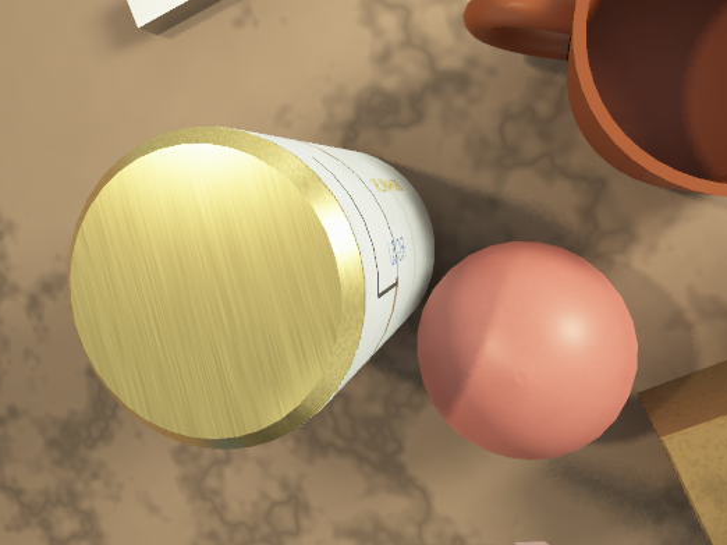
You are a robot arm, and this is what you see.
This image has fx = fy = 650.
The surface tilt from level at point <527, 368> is 8 degrees.
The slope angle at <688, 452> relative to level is 0 degrees.
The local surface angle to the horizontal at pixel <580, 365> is 26 degrees.
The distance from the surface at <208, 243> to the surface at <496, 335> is 3.2 inches.
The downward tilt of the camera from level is 73 degrees.
